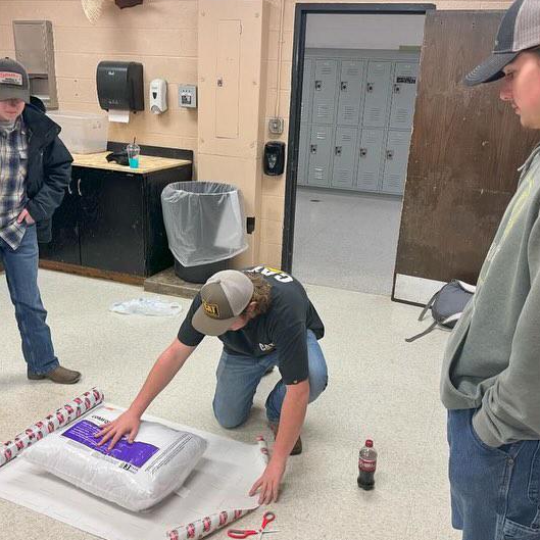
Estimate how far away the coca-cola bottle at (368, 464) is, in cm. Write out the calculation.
Edges: (369, 439), (365, 490)
Real size ≈ 19.1 cm
Apparent size = √((369 - 365)² + (490 - 439)²) = 51 px
Focal length ≈ 580 px
Depth = focal length · real size / apparent size = 580 · 19.1 / 51 = 217.2 cm
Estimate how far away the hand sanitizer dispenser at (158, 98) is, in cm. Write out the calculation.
Edges: (158, 78), (158, 115)
Real size ≈ 28.3 cm
Apparent size = 115 - 78 = 37 px
Depth = focal length · real size / apparent size = 580 · 28.3 / 37 = 443.6 cm
